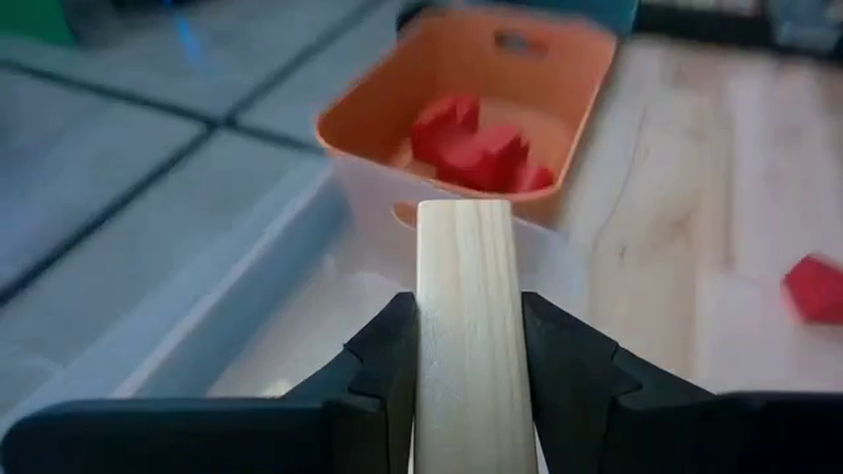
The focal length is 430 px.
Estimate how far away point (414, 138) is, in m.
0.297
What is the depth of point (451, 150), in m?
0.280
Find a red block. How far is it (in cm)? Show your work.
Position in the image: (814, 277)
Opposite edges: (813, 254), (813, 321)
Apparent span = 321 − 254 = 67 px
Actual span ≈ 3.8 cm
Distance from the camera = focal length × actual span ÷ apparent span = 430 × 3.8 ÷ 67 = 24.4 cm
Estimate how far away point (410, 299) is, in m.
0.101
